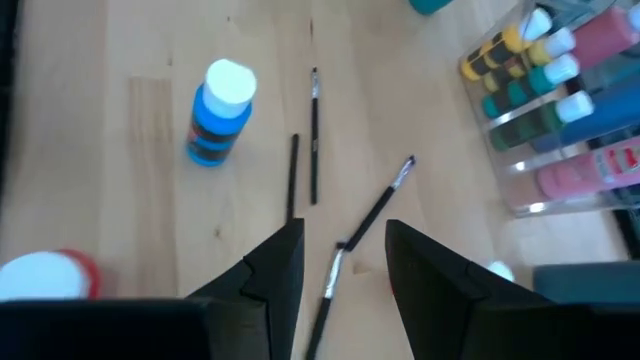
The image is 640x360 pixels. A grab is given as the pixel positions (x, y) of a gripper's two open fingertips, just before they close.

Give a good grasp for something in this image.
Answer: [[175, 93], [262, 126]]

